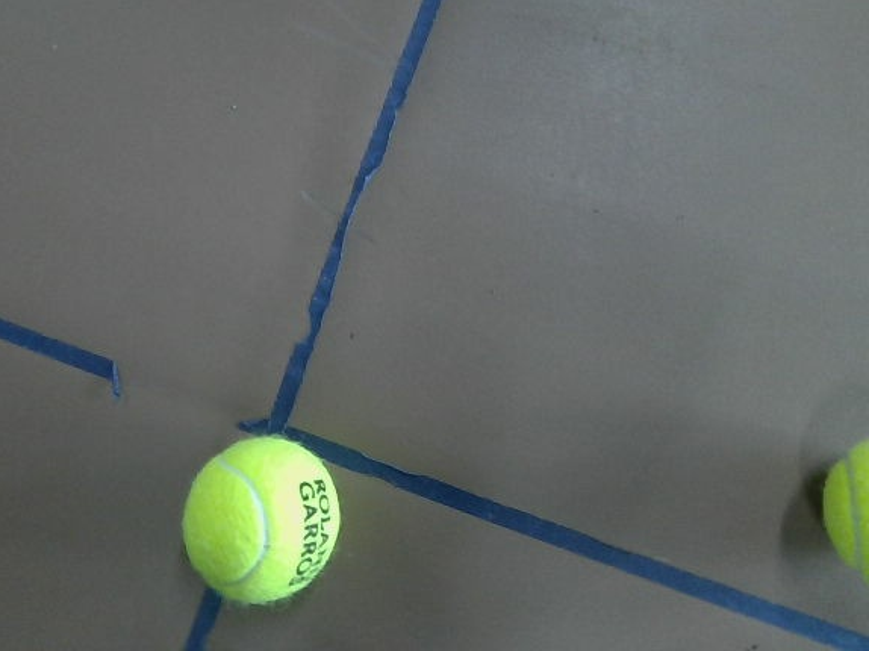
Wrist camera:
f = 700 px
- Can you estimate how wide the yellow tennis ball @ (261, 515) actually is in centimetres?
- 6.7 centimetres.
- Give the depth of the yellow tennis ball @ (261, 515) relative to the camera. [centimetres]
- 28.4 centimetres.
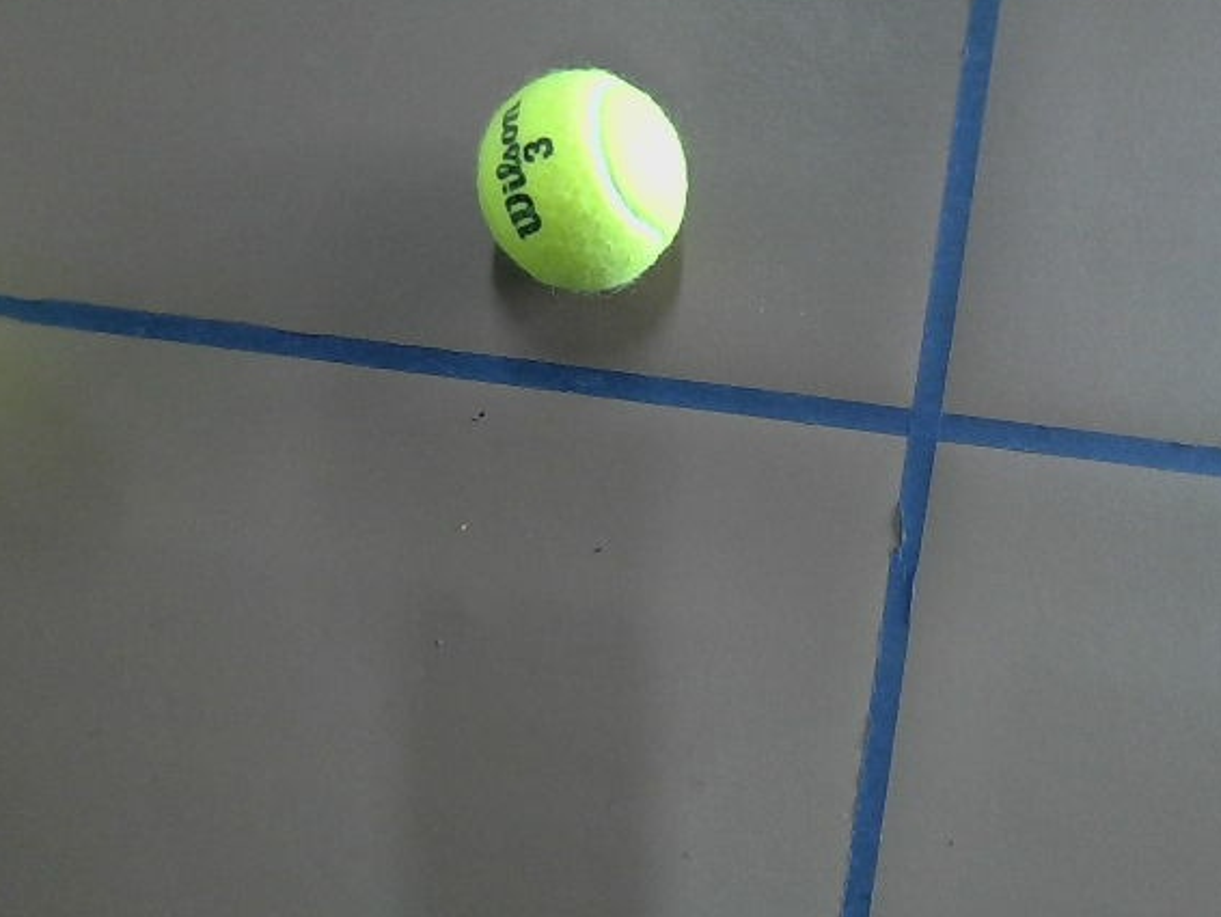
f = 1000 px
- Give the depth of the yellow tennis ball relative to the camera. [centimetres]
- 29.2 centimetres.
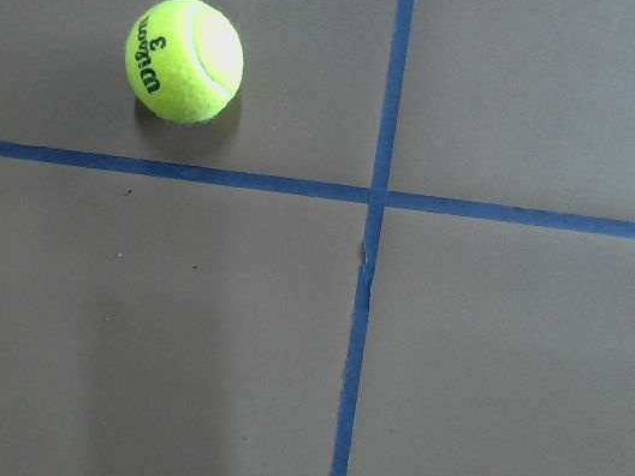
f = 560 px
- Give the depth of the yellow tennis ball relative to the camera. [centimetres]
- 29.1 centimetres.
